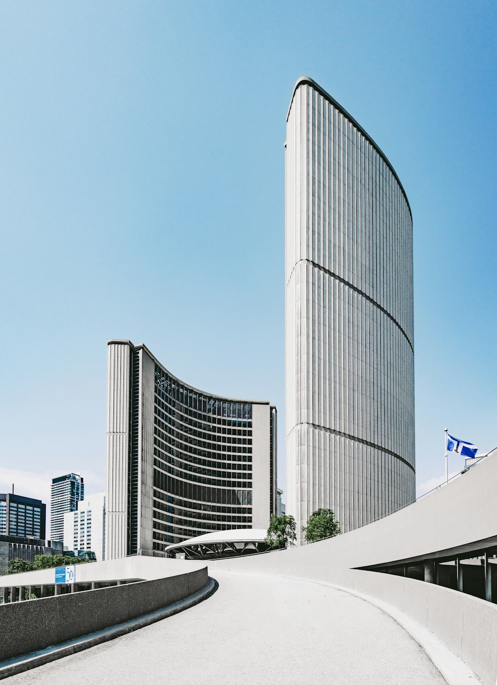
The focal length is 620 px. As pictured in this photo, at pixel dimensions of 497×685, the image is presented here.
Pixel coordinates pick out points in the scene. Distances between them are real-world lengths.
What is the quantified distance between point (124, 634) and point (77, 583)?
225ft

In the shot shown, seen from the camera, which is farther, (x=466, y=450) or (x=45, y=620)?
(x=466, y=450)

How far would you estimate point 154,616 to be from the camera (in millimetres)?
14836

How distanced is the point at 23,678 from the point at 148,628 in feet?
17.8

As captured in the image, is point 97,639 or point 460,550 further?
point 460,550

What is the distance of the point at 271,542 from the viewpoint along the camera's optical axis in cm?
7544

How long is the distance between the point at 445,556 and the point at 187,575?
9.84 metres

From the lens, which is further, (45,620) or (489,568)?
(489,568)

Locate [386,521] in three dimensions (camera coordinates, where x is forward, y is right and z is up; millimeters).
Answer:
(25375, 5635, -7321)

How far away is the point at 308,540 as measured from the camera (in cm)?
7062

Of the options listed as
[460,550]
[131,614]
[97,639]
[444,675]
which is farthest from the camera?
[460,550]

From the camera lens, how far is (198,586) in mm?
22766

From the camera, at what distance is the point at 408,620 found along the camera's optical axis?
49.4 ft

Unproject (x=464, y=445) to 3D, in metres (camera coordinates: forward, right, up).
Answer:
(29.64, 10.33, -4.92)

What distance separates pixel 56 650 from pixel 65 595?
116 cm

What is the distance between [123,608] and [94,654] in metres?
3.00

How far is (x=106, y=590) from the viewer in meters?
12.7

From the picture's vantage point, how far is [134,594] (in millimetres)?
14250

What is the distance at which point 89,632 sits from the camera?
38.3ft

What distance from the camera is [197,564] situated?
34.2m

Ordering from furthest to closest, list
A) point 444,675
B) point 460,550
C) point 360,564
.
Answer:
point 360,564
point 460,550
point 444,675

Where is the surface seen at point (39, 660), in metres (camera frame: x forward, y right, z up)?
(9.41, -3.17, -4.81)

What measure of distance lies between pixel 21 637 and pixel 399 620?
30.6 ft
